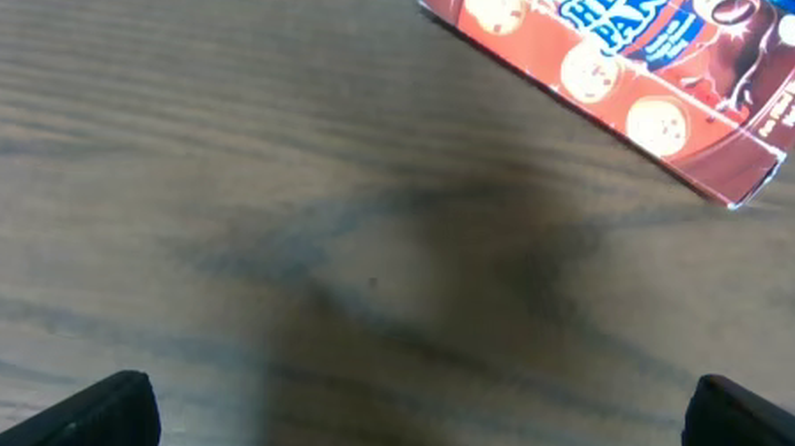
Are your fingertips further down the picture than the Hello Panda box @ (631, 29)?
yep
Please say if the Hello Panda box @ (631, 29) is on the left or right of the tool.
right
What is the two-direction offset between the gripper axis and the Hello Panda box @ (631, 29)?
7.4 cm to the right and 3.9 cm up
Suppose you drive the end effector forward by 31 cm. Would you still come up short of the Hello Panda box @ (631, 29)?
nope
